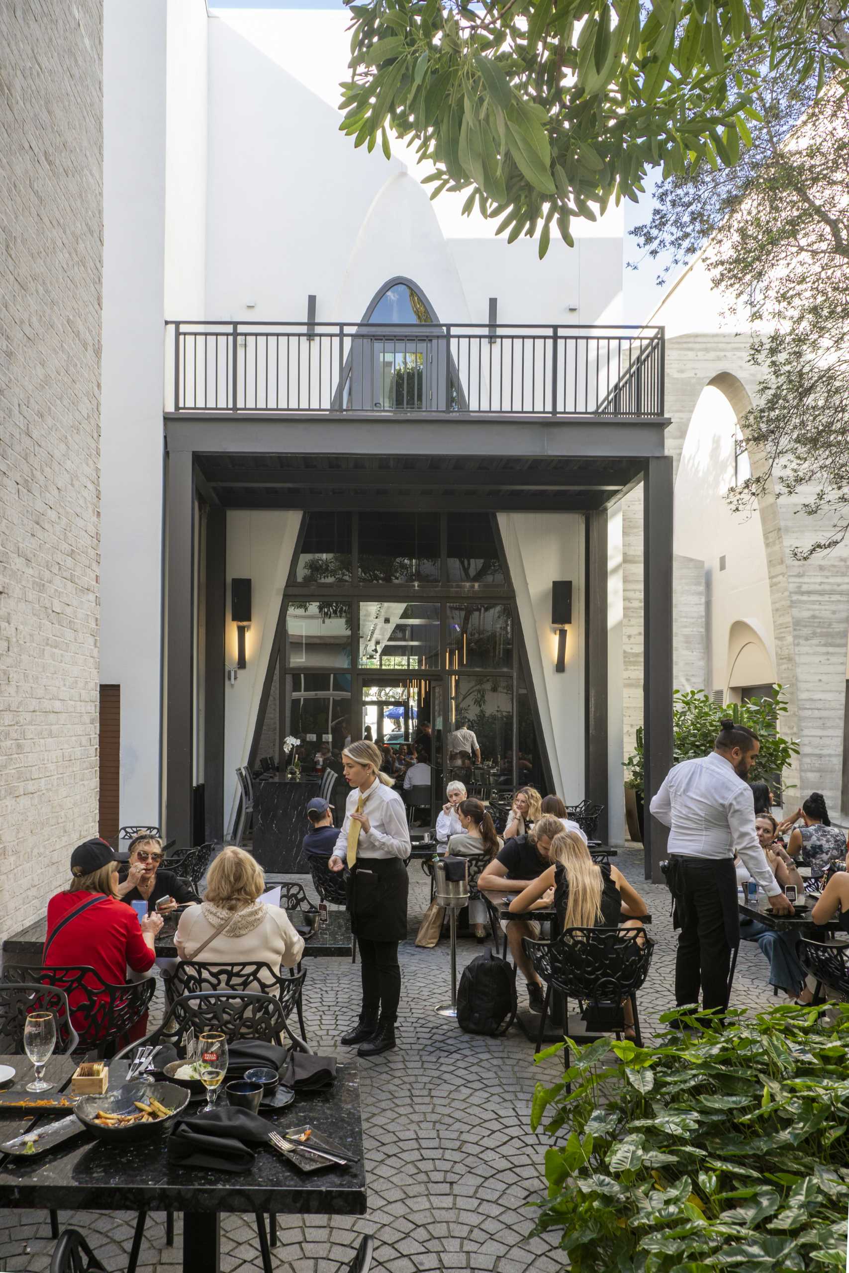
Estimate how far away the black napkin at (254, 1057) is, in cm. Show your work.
Endpoints: (228, 1056), (287, 1056)
Real size ≈ 17.6 cm
Size in the image = 287 - 228 = 59 px
Focal length ≈ 930 px
Depth = focal length × real size / size in the image = 930 × 17.6 / 59 = 277.4 cm
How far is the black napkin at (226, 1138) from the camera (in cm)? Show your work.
Endpoints: (172, 1130), (268, 1142)
Real size ≈ 23.2 cm
Size in the image = √((268 - 172)² + (1142 - 1130)²) = 97 px
Depth = focal length × real size / size in the image = 930 × 23.2 / 97 = 222.4 cm
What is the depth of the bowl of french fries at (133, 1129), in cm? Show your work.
Endpoints: (74, 1115), (190, 1093)
Real size ≈ 30.1 cm
Size in the image = √((190 - 74)² + (1115 - 1093)²) = 118 px
Depth = focal length × real size / size in the image = 930 × 30.1 / 118 = 237.2 cm
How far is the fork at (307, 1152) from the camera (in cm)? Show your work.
Endpoints: (268, 1138), (345, 1165)
Real size ≈ 19.8 cm
Size in the image = √((345 - 268)² + (1165 - 1138)²) = 82 px
Depth = focal length × real size / size in the image = 930 × 19.8 / 82 = 224.6 cm
